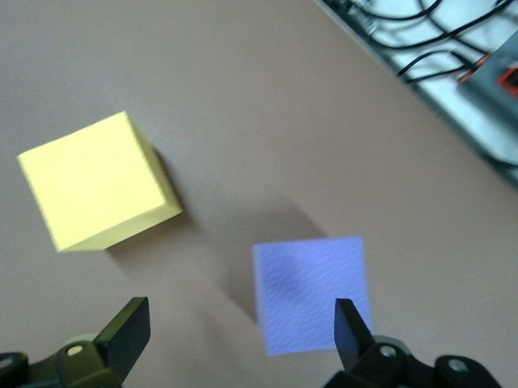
1. Suppose the yellow block at pixel [98, 179] is dragged straight away from the purple block at pixel [301, 275]. Which way does it move in the camera's view, right or left?
left
2. A person stands across from the camera looking straight at it. To that person, is the yellow block at pixel [98, 179] on the right or left side of the purple block at pixel [301, 275]?
right
